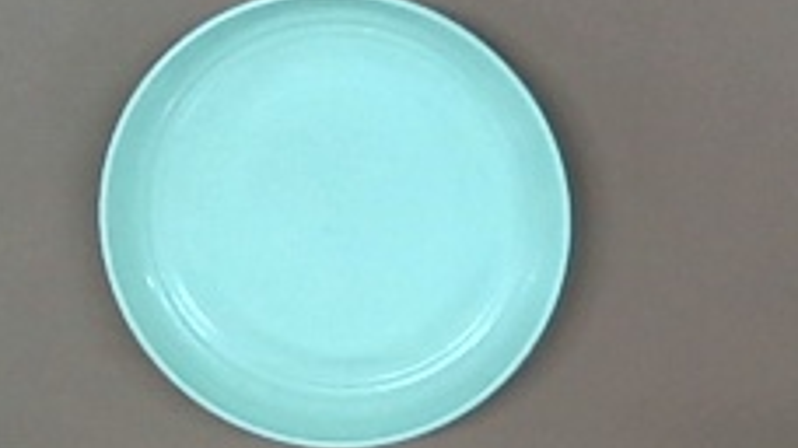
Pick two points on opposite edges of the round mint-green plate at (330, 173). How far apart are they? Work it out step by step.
True size ≈ 19.8 cm
Edges: (99, 217), (568, 217)
Size in the image = 568 - 99 = 469 px
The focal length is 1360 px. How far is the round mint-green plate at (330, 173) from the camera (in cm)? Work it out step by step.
Distance from the camera = focal length × true size / size in the image = 1360 × 19.8 / 469 = 57.4 cm
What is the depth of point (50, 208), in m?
0.598
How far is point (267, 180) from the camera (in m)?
0.587
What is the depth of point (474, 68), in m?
0.566
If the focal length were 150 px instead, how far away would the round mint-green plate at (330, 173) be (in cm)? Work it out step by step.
Distance from the camera = focal length × true size / size in the image = 150 × 19.8 / 469 = 6.3 cm
